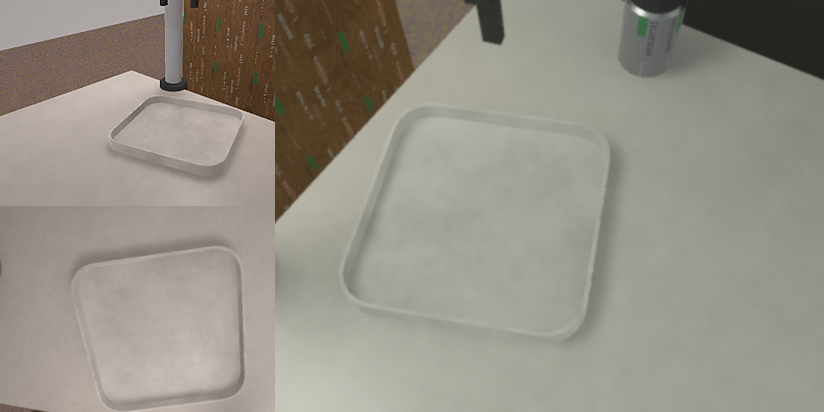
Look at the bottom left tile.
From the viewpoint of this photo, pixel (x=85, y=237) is 0.384 m away.
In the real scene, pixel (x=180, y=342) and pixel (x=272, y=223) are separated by 0.238 m, point to point.
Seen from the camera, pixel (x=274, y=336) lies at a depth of 0.367 m.
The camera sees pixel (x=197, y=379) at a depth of 0.393 m.
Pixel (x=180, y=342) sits 0.387 m from the camera.
